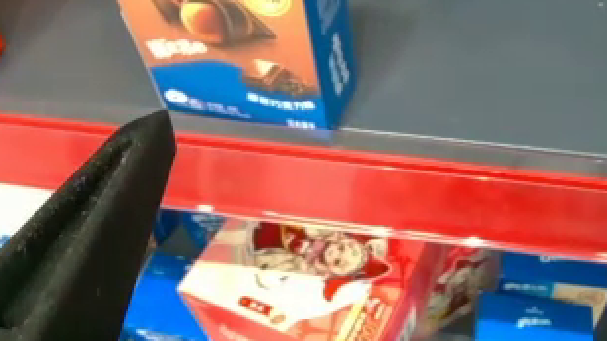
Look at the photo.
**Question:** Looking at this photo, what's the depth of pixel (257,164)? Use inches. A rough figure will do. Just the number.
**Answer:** 12

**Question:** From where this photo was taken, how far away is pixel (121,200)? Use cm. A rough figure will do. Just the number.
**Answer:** 10

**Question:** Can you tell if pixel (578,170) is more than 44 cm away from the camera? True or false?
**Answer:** False.

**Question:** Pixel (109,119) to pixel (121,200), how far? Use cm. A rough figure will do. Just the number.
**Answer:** 23

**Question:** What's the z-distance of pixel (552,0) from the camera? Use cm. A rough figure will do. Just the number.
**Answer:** 33

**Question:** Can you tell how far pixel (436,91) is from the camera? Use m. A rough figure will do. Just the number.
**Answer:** 0.30

